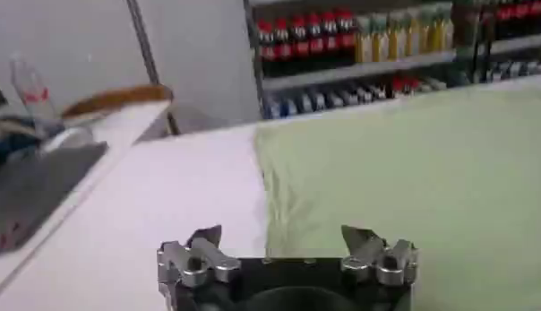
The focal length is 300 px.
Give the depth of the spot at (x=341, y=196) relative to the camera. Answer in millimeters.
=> 375 mm
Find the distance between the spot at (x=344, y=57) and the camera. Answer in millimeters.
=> 1370 mm
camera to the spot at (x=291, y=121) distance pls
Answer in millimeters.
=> 640 mm
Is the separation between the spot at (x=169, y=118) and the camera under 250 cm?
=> Yes
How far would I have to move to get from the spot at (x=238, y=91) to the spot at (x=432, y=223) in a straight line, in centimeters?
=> 172.5 cm
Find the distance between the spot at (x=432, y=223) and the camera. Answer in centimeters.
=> 30.8 cm
